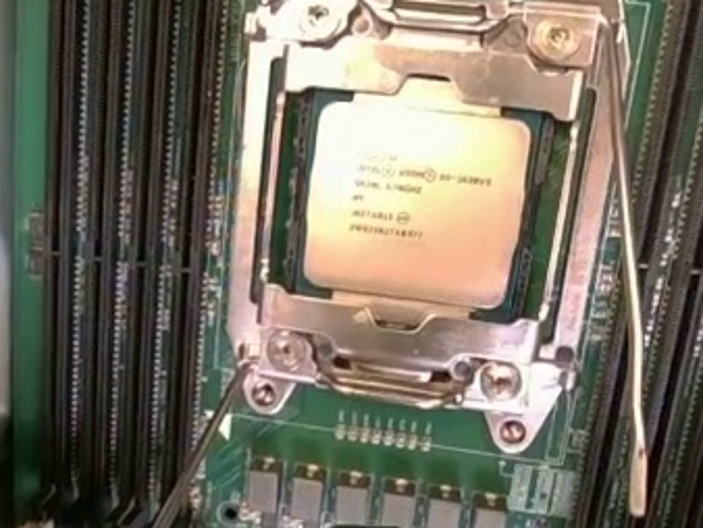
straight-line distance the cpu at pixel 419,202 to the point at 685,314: 5.9 centimetres
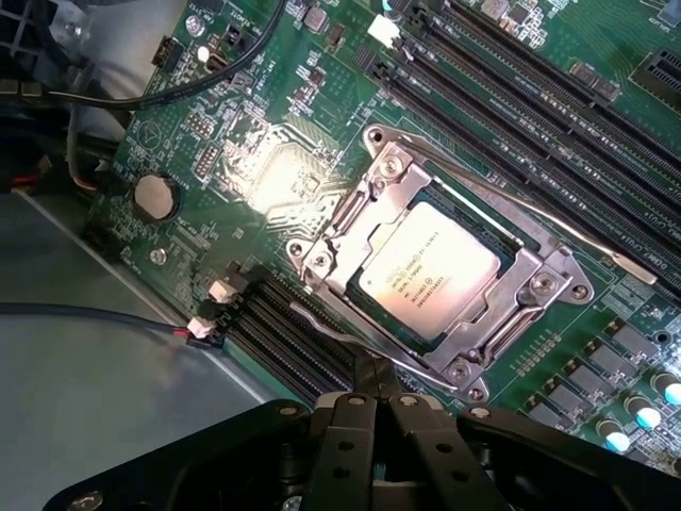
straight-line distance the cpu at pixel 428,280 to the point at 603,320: 6.5 centimetres
